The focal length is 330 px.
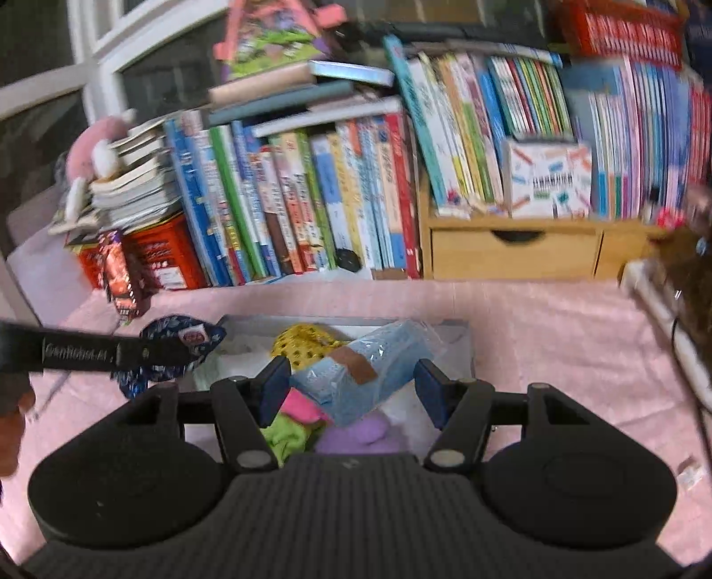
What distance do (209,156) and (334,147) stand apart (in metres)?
0.18

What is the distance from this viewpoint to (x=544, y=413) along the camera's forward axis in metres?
0.07

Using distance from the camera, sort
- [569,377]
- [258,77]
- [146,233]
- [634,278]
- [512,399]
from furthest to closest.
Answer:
1. [146,233]
2. [258,77]
3. [634,278]
4. [569,377]
5. [512,399]

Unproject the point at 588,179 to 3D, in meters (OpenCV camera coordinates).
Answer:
(0.294, -0.130, 0.323)

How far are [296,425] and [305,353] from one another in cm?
8.0

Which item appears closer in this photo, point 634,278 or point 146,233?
point 634,278

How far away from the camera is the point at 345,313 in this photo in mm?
415

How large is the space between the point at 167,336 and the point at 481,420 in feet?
0.60

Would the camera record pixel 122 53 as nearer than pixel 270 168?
No

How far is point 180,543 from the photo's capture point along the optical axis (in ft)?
0.10

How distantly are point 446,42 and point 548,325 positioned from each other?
14.31 inches

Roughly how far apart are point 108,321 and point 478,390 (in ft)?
2.08

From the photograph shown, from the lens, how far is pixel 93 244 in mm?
486

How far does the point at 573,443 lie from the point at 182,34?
0.83 meters

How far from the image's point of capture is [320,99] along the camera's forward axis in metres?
0.37

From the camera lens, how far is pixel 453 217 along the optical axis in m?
0.40

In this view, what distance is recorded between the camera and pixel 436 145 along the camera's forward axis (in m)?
0.40

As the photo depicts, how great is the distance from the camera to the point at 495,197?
0.42 meters

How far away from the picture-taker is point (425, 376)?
122 millimetres

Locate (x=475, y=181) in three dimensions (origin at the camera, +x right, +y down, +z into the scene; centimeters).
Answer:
(17.0, -14.2, 42.2)

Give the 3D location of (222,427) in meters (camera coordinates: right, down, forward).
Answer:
(-0.030, 0.033, 0.067)

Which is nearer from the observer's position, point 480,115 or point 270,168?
point 480,115

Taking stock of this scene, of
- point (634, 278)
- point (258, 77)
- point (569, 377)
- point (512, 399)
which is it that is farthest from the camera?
point (258, 77)
